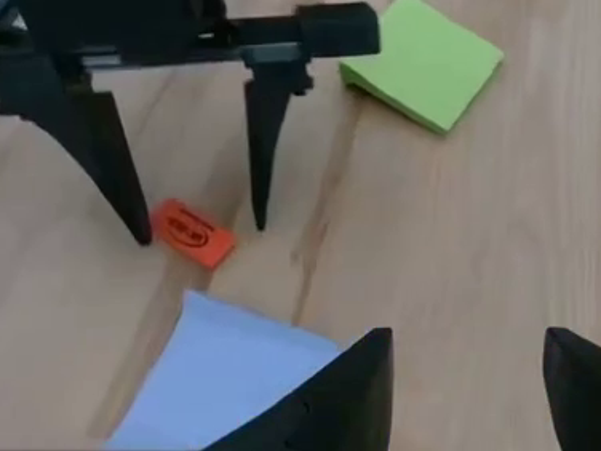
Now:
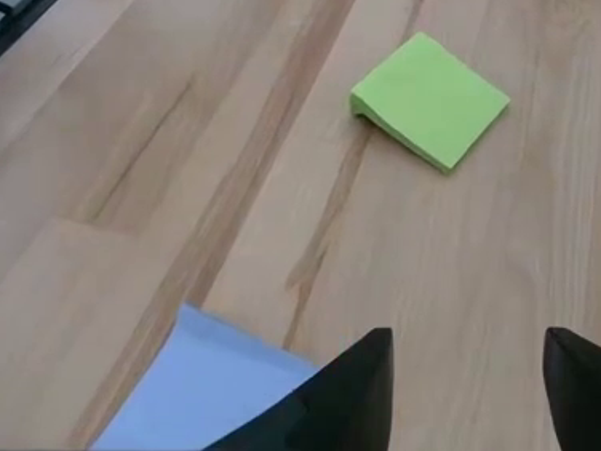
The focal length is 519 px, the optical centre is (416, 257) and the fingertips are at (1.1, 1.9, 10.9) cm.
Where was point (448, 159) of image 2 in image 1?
[444, 121]
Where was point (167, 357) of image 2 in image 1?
[177, 344]
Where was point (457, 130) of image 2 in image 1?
[452, 91]
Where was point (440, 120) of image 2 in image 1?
[434, 83]
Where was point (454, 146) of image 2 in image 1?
[450, 108]
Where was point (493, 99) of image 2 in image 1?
[486, 56]
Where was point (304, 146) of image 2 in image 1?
[297, 120]
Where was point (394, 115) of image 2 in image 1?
[385, 83]
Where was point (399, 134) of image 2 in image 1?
[394, 100]
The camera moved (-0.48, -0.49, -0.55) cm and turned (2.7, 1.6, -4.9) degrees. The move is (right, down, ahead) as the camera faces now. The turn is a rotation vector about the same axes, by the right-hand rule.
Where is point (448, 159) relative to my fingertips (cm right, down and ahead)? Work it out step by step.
Match in image 1: (444, 121)
Lens distortion: small
Without the rotation = (444, 121) rotated by (-2.7, -1.6, 4.9) degrees = (440, 149)
Shift in y = 149 - 159 = -10 px
Pixels from centre = 149 - 257 = -108 px
Depth = (focal length · move down - pixels from centre · move ahead) / shift = (519 · (-0.49) - (-108) · (-0.55)) / (-10) = (-254.31 - 59.4) / (-10) = -313.71 / (-10) = 31.4 cm
Right of the camera = (x - centre x) · depth / focal length = (448 - 416) · 31.4 / 519 = 1.9 cm
Down from the camera = (y - centre y) · depth / focal length = (159 - 257) · 31.4 / 519 = -5.9 cm
Offset = (right, down, depth) - fingertips = (1.9, -5.9, 31.4) - (1.1, 1.9, 10.9) = (0.8, -7.8, 20.5) cm
Between the fingers? no
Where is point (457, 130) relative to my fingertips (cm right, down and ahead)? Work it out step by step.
Match in image 1: (452, 91)
Lens distortion: small
Without the rotation = (452, 91) rotated by (-2.7, -1.6, 4.9) degrees = (450, 121)
Shift in y = 121 - 130 = -9 px, too small to triangulate
Depth ≈ 31.4 cm
Right of the camera = (x - centre x) · depth / focal length = (457 - 416) · 31.4 / 519 = 2.5 cm
Down from the camera = (y - centre y) · depth / focal length = (130 - 257) · 31.4 / 519 = -7.7 cm
Offset = (right, down, depth) - fingertips = (2.5, -7.7, 31.4) - (1.1, 1.9, 10.9) = (1.4, -9.6, 20.5) cm
Between the fingers? no
